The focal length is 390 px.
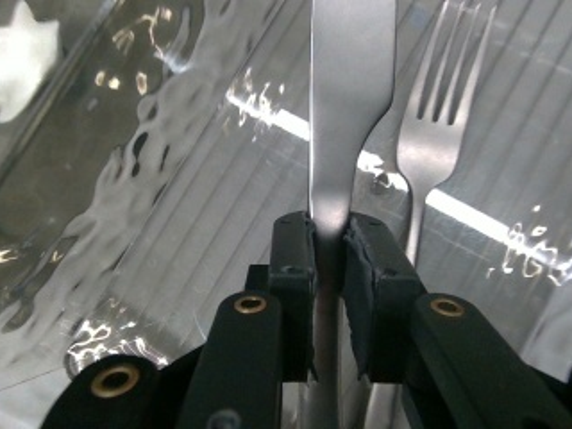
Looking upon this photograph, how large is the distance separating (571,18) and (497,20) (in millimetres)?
27

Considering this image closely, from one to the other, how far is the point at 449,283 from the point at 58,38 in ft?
0.48

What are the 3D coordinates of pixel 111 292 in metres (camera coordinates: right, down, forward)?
(-0.070, 0.031, 0.156)

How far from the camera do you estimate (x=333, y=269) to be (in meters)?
0.10

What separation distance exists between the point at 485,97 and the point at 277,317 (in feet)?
0.43

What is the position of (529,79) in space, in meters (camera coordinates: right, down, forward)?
(0.094, -0.052, 0.149)

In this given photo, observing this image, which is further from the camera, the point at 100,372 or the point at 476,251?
the point at 476,251

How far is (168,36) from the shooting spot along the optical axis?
119 mm

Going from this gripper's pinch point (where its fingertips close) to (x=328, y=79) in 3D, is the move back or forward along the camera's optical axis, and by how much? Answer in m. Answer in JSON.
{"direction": "back", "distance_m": 0.028}

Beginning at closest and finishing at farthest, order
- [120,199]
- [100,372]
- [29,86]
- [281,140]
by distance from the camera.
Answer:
1. [100,372]
2. [29,86]
3. [120,199]
4. [281,140]

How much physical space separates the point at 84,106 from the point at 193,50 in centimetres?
4.3

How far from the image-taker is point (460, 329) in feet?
0.21

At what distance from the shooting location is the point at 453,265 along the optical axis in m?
0.14

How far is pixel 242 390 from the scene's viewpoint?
0.167 ft

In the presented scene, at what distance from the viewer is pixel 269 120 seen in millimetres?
158

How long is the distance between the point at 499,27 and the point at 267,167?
0.353 feet

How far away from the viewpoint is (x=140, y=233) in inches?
6.17

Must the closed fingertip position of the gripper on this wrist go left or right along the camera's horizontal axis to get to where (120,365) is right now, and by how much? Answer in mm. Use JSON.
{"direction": "left", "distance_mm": 34}

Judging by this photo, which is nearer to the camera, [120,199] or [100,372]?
[100,372]

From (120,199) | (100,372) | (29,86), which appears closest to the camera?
(100,372)

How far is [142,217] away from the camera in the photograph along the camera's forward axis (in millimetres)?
153

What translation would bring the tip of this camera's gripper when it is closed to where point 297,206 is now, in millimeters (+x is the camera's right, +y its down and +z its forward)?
(-5, -12, 40)

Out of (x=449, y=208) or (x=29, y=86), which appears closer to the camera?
(x=29, y=86)

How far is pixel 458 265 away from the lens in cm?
14.4

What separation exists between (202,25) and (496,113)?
11.3 centimetres

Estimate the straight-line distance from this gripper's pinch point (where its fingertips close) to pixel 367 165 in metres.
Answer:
0.05

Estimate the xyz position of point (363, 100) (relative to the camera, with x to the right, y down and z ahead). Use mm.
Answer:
(17, -25, 85)
